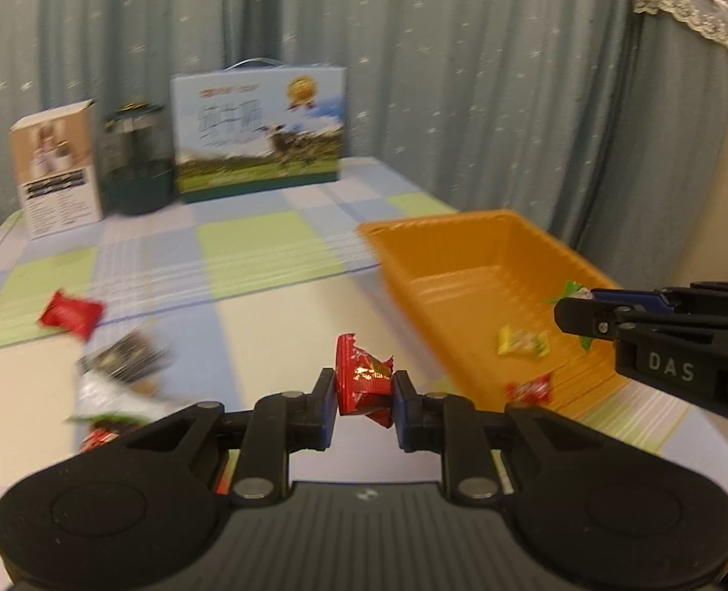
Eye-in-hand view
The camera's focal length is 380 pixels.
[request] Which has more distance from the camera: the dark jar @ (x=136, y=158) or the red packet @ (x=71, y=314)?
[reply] The dark jar
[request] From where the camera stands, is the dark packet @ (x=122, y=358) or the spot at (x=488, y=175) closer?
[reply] The dark packet @ (x=122, y=358)
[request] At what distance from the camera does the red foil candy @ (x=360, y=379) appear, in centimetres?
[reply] 13.6 centimetres
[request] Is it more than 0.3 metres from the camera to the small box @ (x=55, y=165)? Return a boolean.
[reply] True
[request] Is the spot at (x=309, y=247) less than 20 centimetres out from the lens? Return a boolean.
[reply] False
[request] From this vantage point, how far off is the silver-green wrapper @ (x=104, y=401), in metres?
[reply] 0.221 metres
